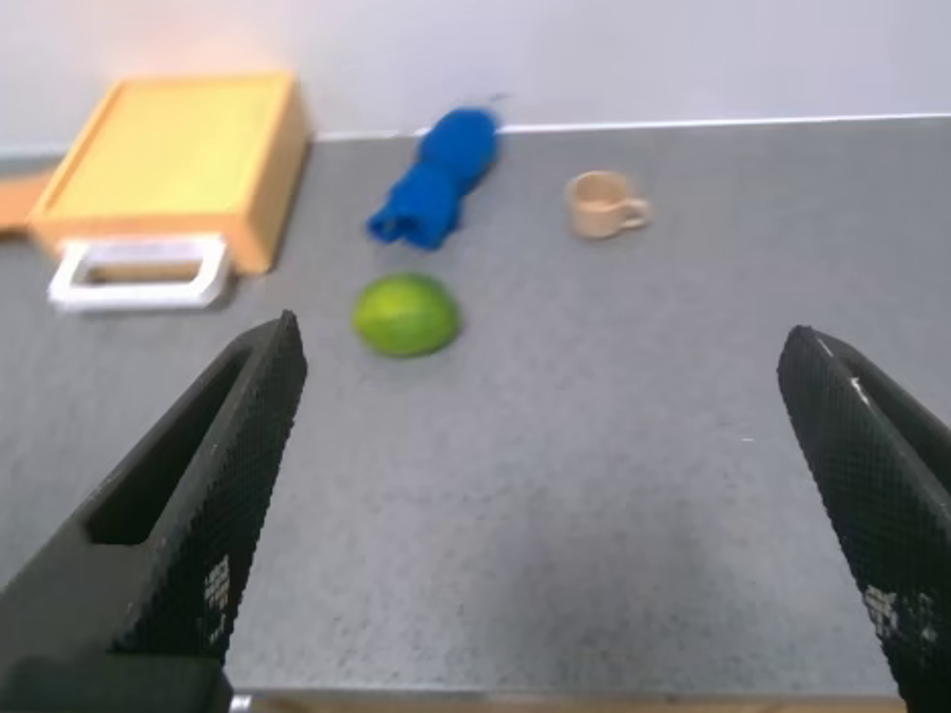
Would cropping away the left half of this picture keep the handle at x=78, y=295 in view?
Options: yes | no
no
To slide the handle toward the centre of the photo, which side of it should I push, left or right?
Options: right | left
left
